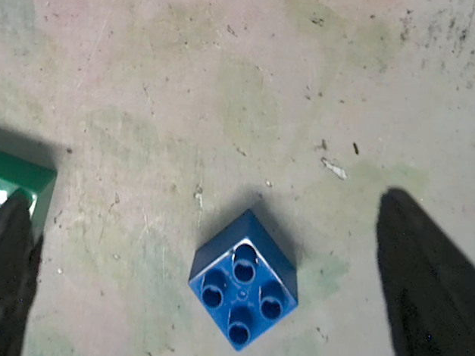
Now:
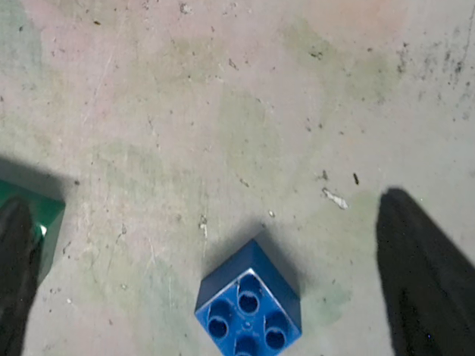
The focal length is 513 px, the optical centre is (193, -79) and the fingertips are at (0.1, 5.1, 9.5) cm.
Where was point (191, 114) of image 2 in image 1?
[187, 81]
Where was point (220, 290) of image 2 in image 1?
[215, 259]
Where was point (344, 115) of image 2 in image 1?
[345, 83]
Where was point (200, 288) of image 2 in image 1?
[195, 258]
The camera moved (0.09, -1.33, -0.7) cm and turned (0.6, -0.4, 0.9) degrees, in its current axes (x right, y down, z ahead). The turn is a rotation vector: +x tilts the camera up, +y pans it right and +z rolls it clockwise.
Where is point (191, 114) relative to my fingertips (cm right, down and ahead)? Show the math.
Match in image 1: (187, 81)
Lens distortion: small, but non-square pixels can throw off triangulation
Estimated depth ~ 23.2 cm
Right of the camera ~ -0.1 cm
Down from the camera ~ 8.2 cm
From the fingertips = (right, down, depth) - fingertips = (-0.1, 8.2, 23.2) - (0.1, 5.1, 9.5) = (-0.2, 3.1, 13.7) cm
Between the fingers? no
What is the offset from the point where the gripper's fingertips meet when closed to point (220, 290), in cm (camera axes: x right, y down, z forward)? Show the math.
Match in image 1: (215, 259)
Lens distortion: small, but non-square pixels can throw off triangulation
Estimated depth ~ 20.9 cm
Right of the camera ~ 1.1 cm
Down from the camera ~ 14.0 cm
From the fingertips = (right, down, depth) - fingertips = (1.1, 14.0, 20.9) - (0.1, 5.1, 9.5) = (1.0, 8.9, 11.4) cm
Between the fingers? no
